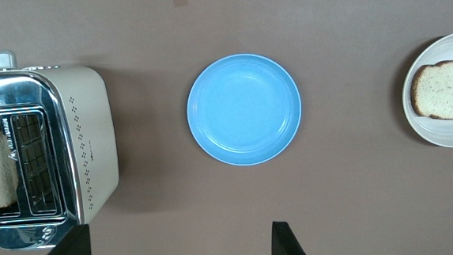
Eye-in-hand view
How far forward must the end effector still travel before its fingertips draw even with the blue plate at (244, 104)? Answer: approx. 38.7 cm
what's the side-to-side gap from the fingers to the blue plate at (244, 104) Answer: right: 8.5 cm
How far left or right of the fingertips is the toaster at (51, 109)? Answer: left: 18.1 cm
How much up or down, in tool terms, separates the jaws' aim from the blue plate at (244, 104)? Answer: up: 4.2 cm
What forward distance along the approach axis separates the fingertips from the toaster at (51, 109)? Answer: approx. 22.6 cm
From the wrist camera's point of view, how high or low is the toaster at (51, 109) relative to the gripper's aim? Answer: up: 4.6 cm
